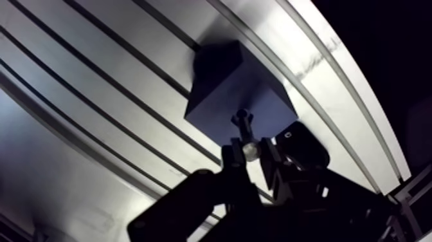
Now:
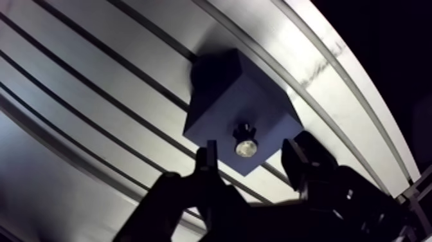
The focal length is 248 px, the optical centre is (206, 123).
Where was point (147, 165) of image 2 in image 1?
[144, 149]
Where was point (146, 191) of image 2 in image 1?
[142, 175]
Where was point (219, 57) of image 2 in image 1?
[220, 46]
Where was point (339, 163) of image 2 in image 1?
[331, 157]
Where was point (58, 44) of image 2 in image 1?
[66, 27]
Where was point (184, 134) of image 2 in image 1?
[185, 119]
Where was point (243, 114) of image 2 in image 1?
[242, 102]
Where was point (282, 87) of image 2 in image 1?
[278, 79]
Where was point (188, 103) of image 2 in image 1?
[189, 90]
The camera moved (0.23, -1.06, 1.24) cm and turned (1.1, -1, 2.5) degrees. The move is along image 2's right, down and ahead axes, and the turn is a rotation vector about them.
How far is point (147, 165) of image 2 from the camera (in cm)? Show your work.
Match in image 1: (144, 149)
Lens distortion: small
Without the rotation = (144, 149) rotated by (-1.1, 1, -2.5) degrees = (150, 156)
Parallax in y = 156 - 165 = -9 px, too small to triangulate
Depth by eye: about 32.8 cm
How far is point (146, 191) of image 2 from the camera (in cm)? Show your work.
Match in image 1: (142, 175)
Lens distortion: small
Without the rotation = (142, 175) rotated by (-1.1, 1, -2.5) degrees = (149, 182)
Parallax in y = 182 - 191 = -9 px, too small to triangulate
Depth by eye: about 35.9 cm
